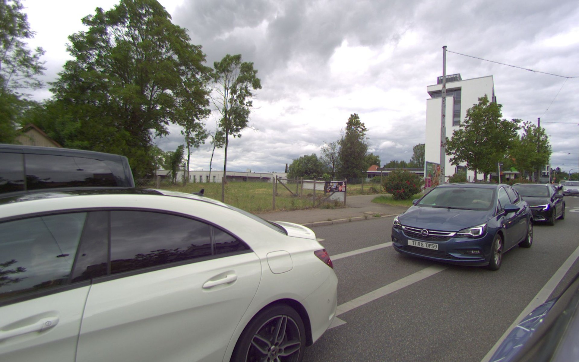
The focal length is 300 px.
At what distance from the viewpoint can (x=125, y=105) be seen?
23.0 meters

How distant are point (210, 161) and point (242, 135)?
9770mm

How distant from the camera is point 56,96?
2138cm

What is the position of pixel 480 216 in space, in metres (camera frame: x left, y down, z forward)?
(-3.31, 0.63, 5.09)

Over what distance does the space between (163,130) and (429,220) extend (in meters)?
22.4

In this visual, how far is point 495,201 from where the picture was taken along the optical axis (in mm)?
5568

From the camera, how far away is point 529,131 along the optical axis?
145 ft

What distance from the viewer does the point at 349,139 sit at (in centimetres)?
5929

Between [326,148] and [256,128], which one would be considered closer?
[256,128]

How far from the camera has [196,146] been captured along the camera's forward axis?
3950cm

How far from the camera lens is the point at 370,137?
64.6 meters

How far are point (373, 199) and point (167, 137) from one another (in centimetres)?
1649

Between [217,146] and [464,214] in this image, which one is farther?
[217,146]

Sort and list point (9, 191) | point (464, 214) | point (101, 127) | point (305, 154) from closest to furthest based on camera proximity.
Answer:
1. point (9, 191)
2. point (464, 214)
3. point (101, 127)
4. point (305, 154)

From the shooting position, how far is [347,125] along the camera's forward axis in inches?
2594

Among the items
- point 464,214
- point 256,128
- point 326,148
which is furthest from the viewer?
point 326,148

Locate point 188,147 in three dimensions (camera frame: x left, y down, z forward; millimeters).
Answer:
(12336, -3730, 38096)

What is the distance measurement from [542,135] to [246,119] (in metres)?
43.2

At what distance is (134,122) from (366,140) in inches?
2003

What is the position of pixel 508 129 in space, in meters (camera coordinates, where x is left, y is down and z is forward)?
(-18.32, -3.76, 24.55)

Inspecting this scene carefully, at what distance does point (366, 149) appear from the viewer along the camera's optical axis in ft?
189

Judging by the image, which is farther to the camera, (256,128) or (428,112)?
(428,112)

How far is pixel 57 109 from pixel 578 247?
27.1 m
